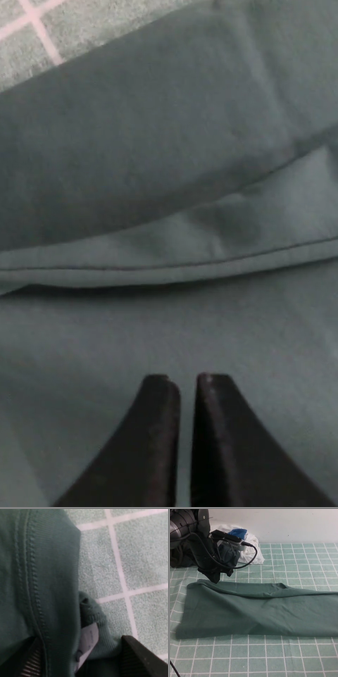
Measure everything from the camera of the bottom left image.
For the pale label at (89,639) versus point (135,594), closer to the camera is the pale label at (89,639).
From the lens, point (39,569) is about 10.1 cm away.
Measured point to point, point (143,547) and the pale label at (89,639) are 5.8 cm apart.
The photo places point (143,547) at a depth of 11.8 cm.
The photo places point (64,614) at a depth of 10.1 cm.
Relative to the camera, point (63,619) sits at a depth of 10.2 cm.
